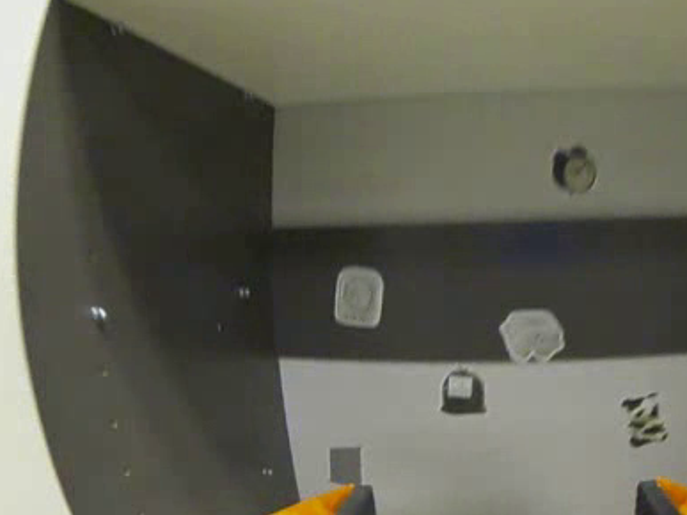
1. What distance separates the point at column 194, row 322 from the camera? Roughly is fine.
0.34 m
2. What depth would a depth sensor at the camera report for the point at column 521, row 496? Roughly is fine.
0.41 m
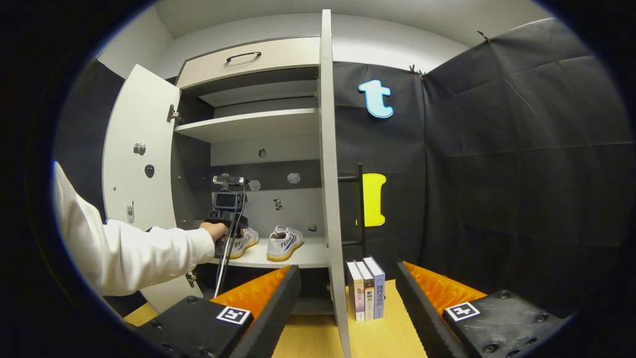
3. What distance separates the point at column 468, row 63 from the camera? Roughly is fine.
0.60 m
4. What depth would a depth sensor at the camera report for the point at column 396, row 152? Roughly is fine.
0.99 m
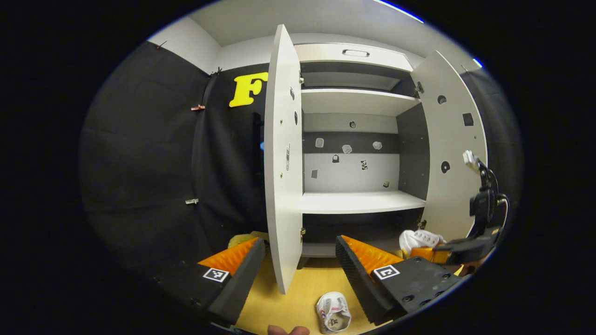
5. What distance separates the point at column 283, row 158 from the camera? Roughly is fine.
0.26 m
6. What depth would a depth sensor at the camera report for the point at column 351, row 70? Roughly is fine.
0.49 m
